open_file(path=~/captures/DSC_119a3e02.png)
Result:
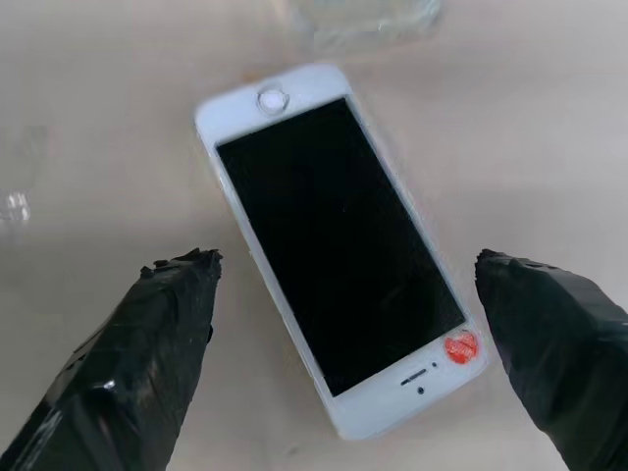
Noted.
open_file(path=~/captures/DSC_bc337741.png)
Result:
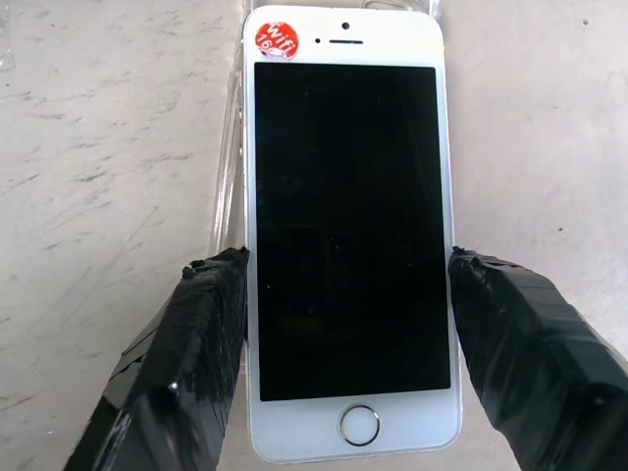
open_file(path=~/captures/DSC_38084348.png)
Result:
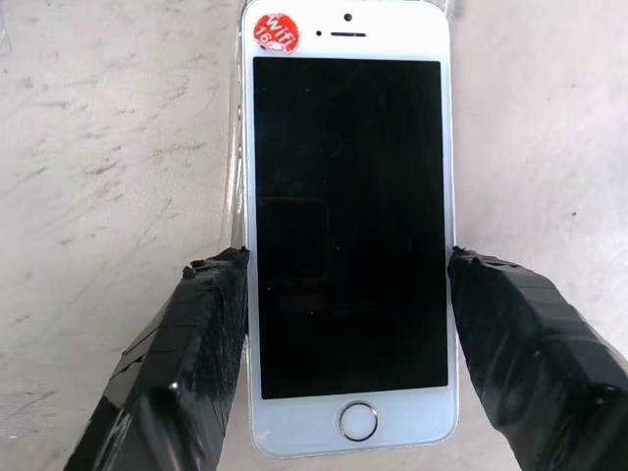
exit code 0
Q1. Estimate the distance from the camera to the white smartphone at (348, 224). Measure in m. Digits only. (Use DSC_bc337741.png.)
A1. 0.100

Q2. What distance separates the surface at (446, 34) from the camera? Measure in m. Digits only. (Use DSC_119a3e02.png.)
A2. 0.152

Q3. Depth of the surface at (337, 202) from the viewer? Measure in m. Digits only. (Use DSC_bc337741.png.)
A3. 0.101

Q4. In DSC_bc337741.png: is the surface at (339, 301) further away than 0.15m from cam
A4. nope

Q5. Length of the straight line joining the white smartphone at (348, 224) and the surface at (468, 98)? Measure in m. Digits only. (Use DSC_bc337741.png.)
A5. 0.056

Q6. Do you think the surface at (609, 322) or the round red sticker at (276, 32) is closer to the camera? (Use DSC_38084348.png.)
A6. round red sticker at (276, 32)

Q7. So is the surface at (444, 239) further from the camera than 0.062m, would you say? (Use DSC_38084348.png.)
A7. yep

